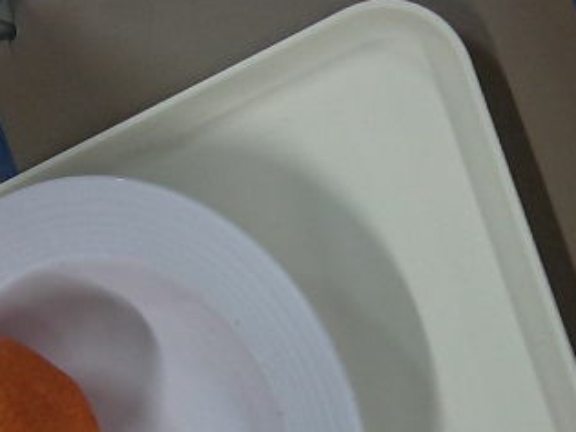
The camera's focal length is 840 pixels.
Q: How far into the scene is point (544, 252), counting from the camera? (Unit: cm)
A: approximately 27.8cm
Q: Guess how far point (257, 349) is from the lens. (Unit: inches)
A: approximately 11.6in
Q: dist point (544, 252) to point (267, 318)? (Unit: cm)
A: approximately 9.7cm
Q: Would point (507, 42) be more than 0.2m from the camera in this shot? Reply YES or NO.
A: YES
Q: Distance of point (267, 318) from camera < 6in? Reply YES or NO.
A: NO
